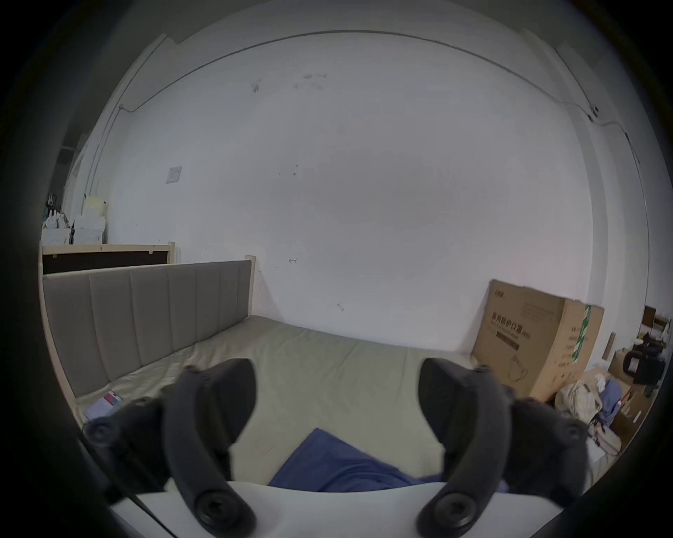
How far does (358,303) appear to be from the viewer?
3.875ft

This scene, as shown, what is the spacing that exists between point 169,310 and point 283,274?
2.409ft

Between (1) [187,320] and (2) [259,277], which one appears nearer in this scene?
(1) [187,320]

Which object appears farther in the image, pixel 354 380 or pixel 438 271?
pixel 438 271

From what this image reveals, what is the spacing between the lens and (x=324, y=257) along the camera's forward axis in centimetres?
119.1

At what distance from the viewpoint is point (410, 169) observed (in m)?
1.07

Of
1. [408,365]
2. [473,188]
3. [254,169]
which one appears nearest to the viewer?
[408,365]

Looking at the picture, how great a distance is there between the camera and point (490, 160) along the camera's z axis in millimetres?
966

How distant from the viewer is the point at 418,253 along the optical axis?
3.630 ft

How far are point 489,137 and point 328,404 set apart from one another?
1.85 m

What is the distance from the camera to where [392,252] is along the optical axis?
1.13m

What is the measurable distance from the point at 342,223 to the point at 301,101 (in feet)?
3.35

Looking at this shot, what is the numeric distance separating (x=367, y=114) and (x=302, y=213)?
83.0 centimetres

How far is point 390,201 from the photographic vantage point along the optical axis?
3.629 feet

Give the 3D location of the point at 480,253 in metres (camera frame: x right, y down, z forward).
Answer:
(0.904, -0.100, 1.045)

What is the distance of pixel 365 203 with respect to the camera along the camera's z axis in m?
1.13

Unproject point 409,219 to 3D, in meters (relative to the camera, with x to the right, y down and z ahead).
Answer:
(0.427, -0.295, 1.098)

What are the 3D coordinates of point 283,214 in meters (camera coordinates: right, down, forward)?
(-0.339, -0.348, 1.208)

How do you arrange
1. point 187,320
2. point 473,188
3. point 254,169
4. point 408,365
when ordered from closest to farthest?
point 187,320 → point 408,365 → point 473,188 → point 254,169

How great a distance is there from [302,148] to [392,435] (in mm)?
1535

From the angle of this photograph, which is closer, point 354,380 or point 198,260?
point 354,380

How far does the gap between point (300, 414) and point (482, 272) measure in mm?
1253

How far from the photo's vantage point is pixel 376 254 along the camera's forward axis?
114.4 centimetres
